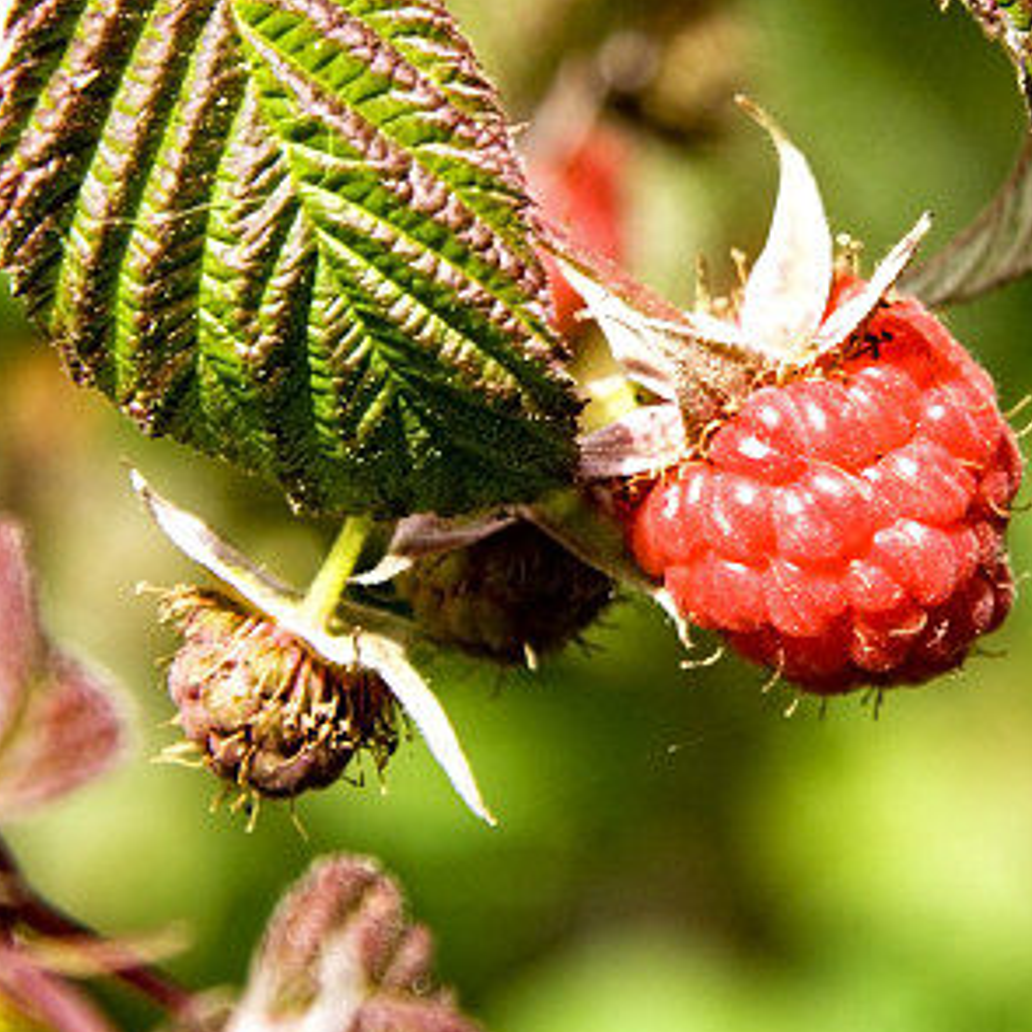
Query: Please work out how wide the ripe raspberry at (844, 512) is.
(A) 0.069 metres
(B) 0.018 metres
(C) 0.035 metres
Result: B
